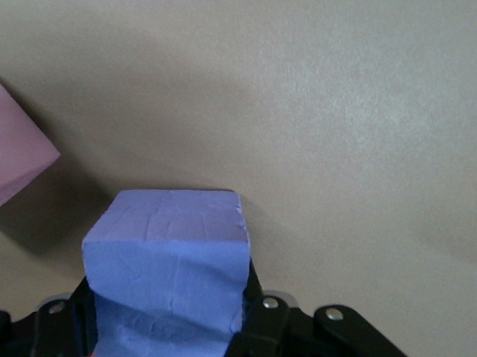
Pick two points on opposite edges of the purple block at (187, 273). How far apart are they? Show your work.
Physical size ≈ 5.8 cm
Edge pixels: (87, 273), (248, 273)
Apparent size = 248 - 87 = 161 px
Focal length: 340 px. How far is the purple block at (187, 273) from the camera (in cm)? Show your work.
Distance = focal length × physical size / apparent size = 340 × 5.8 / 161 = 12.2 cm
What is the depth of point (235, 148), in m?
0.168
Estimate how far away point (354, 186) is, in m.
0.168
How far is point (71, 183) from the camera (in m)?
0.177
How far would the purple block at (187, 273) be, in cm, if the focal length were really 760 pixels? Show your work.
Distance = focal length × physical size / apparent size = 760 × 5.8 / 161 = 27.4 cm
